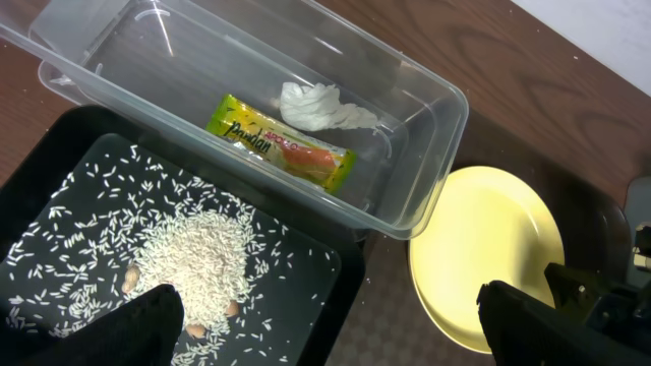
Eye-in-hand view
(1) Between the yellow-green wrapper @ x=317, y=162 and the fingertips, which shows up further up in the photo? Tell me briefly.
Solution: The yellow-green wrapper @ x=317, y=162 is further up in the photo.
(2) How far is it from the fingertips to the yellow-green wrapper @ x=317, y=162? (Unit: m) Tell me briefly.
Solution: Around 0.221m, I'd say.
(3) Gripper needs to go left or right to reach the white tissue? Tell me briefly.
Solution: The answer is left.
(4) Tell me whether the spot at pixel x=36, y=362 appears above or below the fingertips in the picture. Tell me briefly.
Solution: In the picture, the spot at pixel x=36, y=362 is below the fingertips.
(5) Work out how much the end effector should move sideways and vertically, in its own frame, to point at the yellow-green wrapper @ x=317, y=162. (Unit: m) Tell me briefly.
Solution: Shift 0.010m to the left and 0.047m down.
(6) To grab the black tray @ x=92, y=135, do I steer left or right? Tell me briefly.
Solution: For the black tray, it's left.
